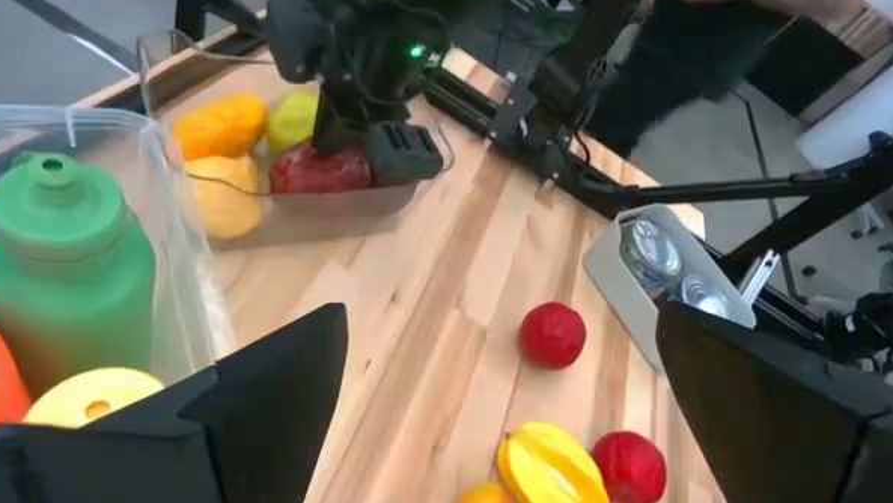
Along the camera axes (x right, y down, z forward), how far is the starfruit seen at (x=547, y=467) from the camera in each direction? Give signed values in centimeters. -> (6.7, 18.5, 39.5)
